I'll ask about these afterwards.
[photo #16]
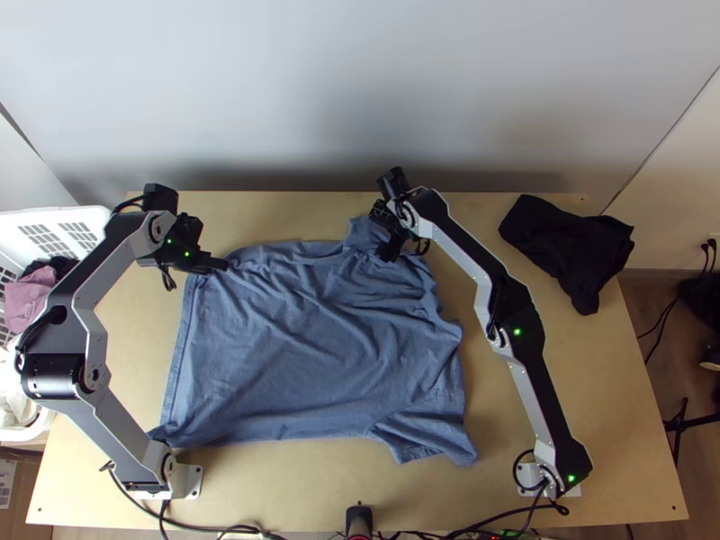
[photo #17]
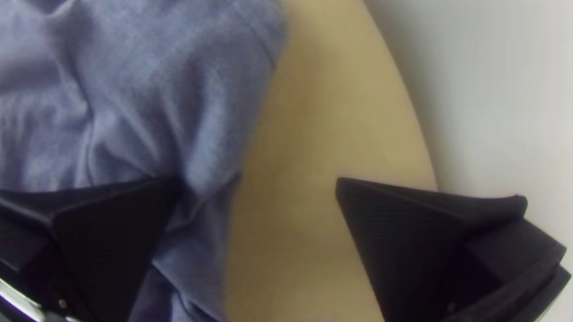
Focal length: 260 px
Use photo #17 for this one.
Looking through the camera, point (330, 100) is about 0.15 m away.
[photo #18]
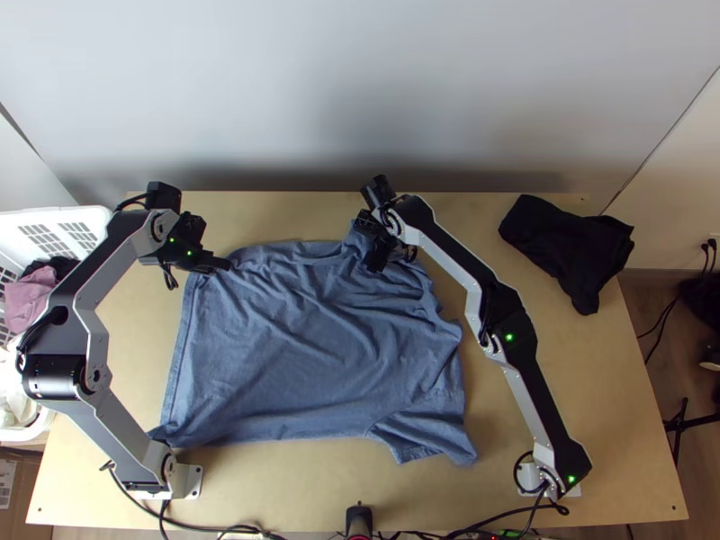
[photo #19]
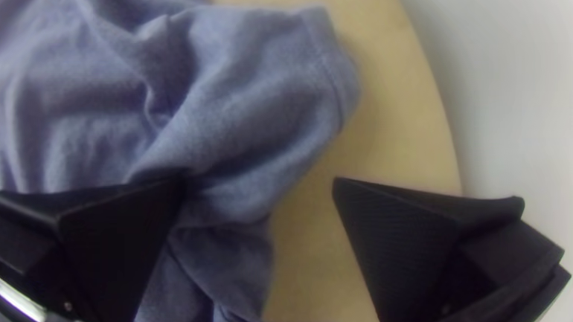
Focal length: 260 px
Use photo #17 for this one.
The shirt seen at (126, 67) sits 0.08 m from the camera.
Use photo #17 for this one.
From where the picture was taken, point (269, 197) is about 0.14 m away.
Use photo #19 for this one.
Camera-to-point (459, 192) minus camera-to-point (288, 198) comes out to 0.06 m.
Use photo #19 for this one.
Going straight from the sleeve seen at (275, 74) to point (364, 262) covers 0.08 m.
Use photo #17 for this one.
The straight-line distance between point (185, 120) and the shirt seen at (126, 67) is 0.03 m.
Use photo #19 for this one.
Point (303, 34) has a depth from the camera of 0.10 m.
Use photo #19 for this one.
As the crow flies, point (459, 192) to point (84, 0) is 0.29 m.
